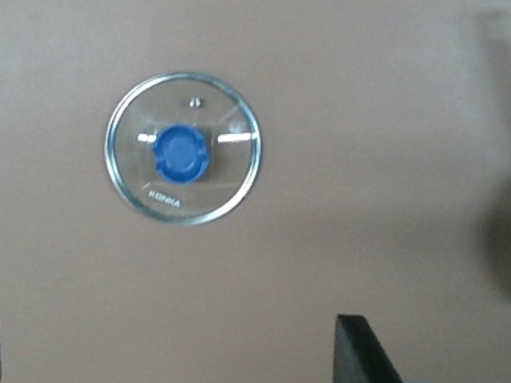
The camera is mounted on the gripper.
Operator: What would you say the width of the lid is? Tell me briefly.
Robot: Approximately 6.8 inches.
